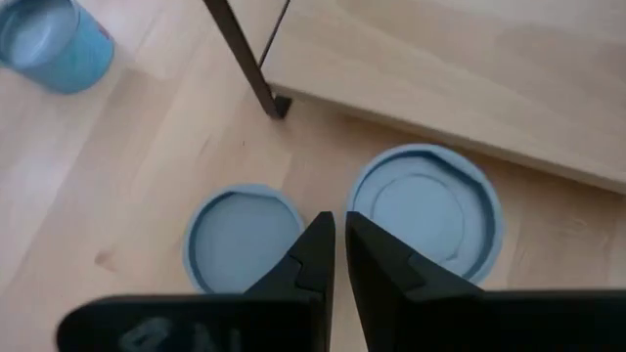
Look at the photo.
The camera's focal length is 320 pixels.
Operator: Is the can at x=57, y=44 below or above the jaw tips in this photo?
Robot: The can at x=57, y=44 appears above the jaw tips in the photo.
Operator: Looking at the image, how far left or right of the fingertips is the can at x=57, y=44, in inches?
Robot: Just about 7.1 inches left.
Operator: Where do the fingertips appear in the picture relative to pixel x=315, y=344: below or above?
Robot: The fingertips appear above pixel x=315, y=344 in the picture.
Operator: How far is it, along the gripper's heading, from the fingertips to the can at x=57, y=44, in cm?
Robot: Close to 12.8 centimetres.
